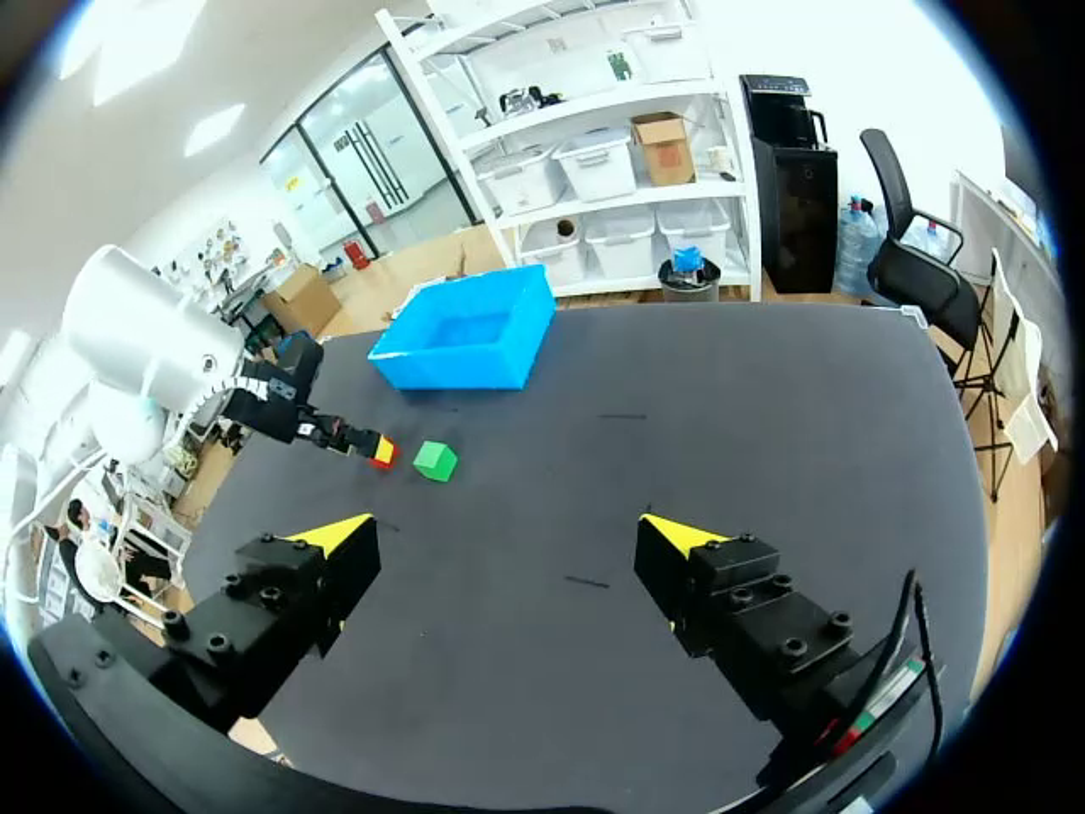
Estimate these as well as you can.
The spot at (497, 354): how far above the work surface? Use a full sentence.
The spot at (497, 354) is 0.058 m above the work surface.
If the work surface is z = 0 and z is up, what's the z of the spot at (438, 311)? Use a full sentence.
Measured up from the work surface, the spot at (438, 311) is at 0.026 m.
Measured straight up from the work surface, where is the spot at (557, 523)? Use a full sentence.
The spot at (557, 523) is 0.000 m above the work surface.
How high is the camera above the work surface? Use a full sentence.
The lens's height over the work surface is 0.276 m.
